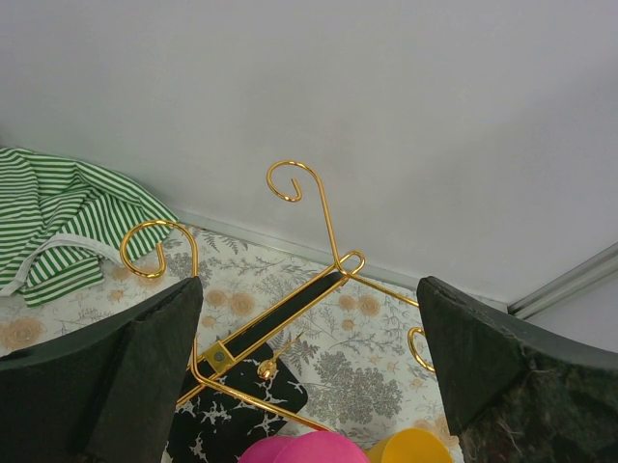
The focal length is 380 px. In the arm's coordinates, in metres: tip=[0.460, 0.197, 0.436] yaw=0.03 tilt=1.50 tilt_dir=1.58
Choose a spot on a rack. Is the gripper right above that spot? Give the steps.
Rack: at (291, 309)
Where the gripper would land: (233, 435)
Gap right in the picture ≈ 0.020 m
Gap up in the picture ≈ 0.058 m
Picture right, in the arm's axes = (cos(yaw), sin(yaw)) = (cos(0.03), sin(0.03)) = (1.000, 0.030)
Picture up, in the arm's axes = (-sin(yaw), cos(yaw)) = (-0.030, 1.000)
Move = gap right × picture right + gap up × picture up = 0.020 × (1.000, 0.030) + 0.058 × (-0.030, 1.000) = (0.018, 0.059) m
Goal = tip + move = (0.460, 0.197) + (0.018, 0.059) = (0.478, 0.256) m
Length of the move = √(0.018² + 0.059²) = 0.062 m
Lined up (within 0.02 m)? 0.062 ≥ 0.02, so no
